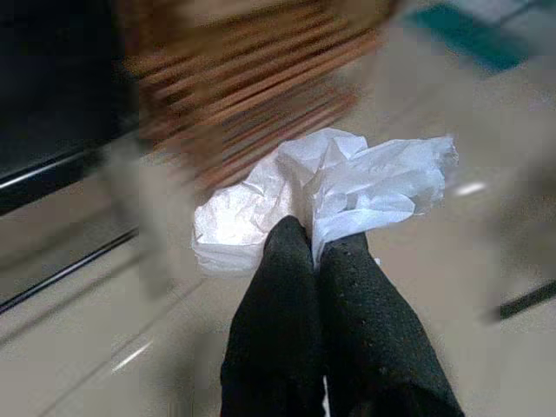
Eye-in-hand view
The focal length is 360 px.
(1) Less than 1000 mm between the lens and the spot at pixel (195, 76)? (Y/N)
Solution: Y
(2) What is the distance between the camera and the crumpled white tissue located at (329, 187), in mm? Answer in a sentence.
Solution: By my estimate, the crumpled white tissue located at (329, 187) is 88 mm from the camera.
(3) Which one is closer to the lens, the spot at pixel (216, 257) or the spot at pixel (354, 284), in this image? Answer in a sentence.
Solution: Between the spot at pixel (216, 257) and the spot at pixel (354, 284), the one that comes first in depth is the spot at pixel (354, 284).
(4) Between the spot at pixel (69, 353) and the spot at pixel (526, 261), what's closest to the camera? Answer in a sentence.
Solution: When the spot at pixel (69, 353) and the spot at pixel (526, 261) are compared by distance to the camera, the closer is the spot at pixel (69, 353).
(5) Tell me how far into the scene the spot at pixel (493, 254) sits, measured from the camera. Measure in mm. Answer in a sentence.
Solution: In camera coordinates, the spot at pixel (493, 254) has a depth of 888 mm.
(6) Estimate the camera's range to the spot at pixel (135, 181). Measure in mm. Answer in a sentence.
Solution: Measured from the camera, the spot at pixel (135, 181) is 854 mm away.
(7) Please estimate how far the crumpled white tissue located at (329, 187) lies from the spot at pixel (216, 257). Measure in mm. Answer in a sentence.
Solution: Measured point to point, the crumpled white tissue located at (329, 187) and the spot at pixel (216, 257) are 53 mm apart.
